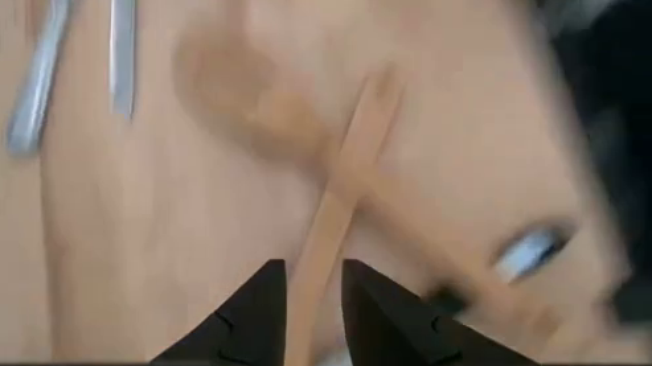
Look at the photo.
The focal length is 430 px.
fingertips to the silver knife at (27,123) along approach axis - 16.3 cm
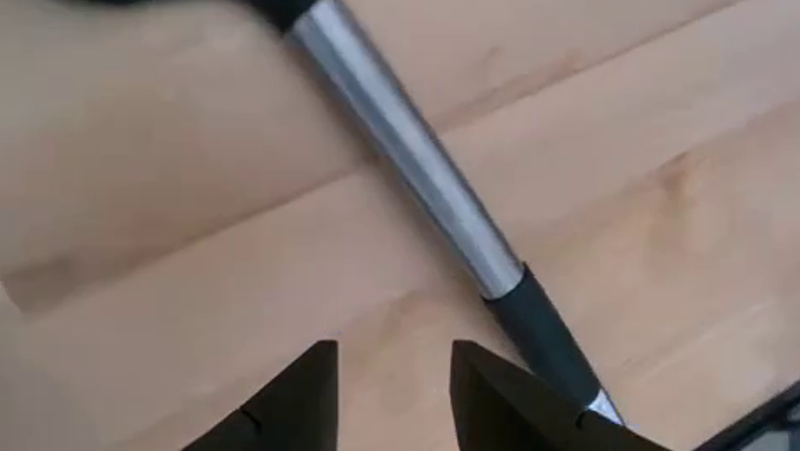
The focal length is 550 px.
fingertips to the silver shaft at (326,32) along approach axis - 6.3 cm
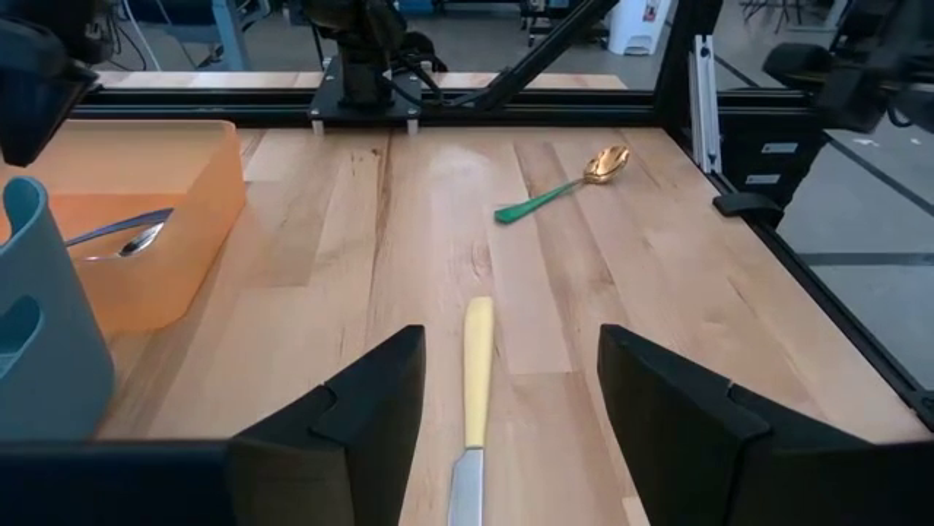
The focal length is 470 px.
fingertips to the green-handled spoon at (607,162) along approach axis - 38.6 cm
